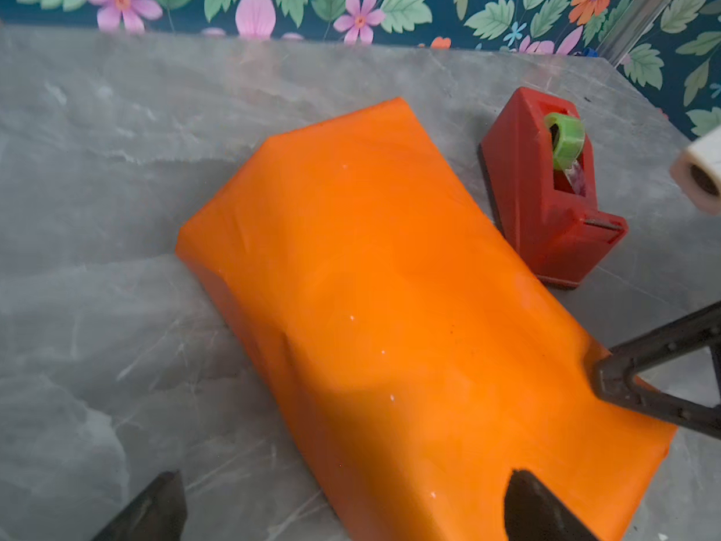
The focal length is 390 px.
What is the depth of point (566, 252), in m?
0.289
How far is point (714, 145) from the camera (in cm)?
18.2
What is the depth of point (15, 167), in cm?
24.6
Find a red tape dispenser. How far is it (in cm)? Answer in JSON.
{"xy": [536, 147], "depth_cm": 31.4}
